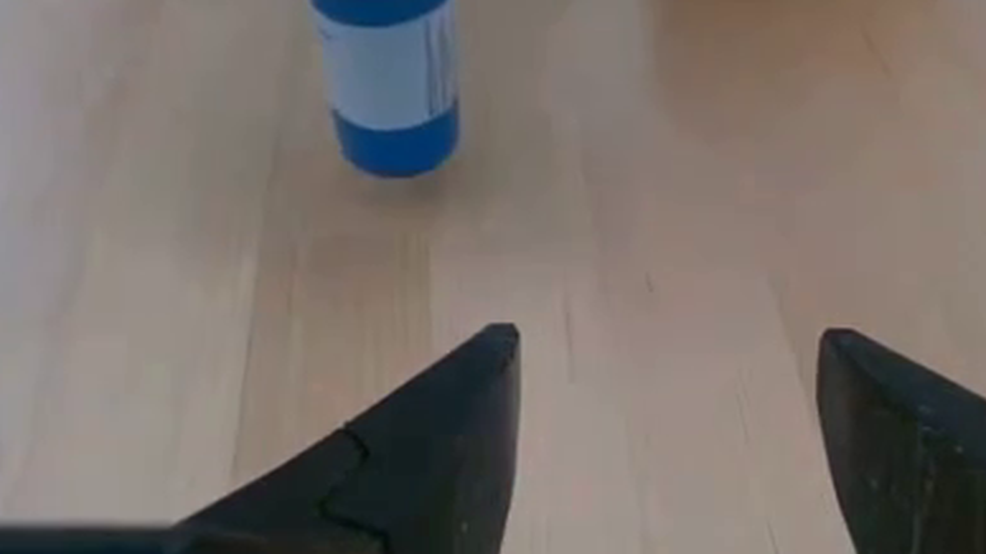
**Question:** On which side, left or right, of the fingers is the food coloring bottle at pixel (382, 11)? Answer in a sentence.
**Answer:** To line up with the food coloring bottle at pixel (382, 11), the gripper must shift left.

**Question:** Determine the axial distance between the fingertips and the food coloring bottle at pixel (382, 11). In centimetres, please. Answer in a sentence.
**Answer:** Only counting the approach direction, the food coloring bottle at pixel (382, 11) is forward of the fingertip plane by 10 cm.

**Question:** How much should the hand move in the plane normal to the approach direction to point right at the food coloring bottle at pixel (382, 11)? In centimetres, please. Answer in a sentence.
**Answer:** It's 6 cm to the left and 4 cm up in the gripper's frame.

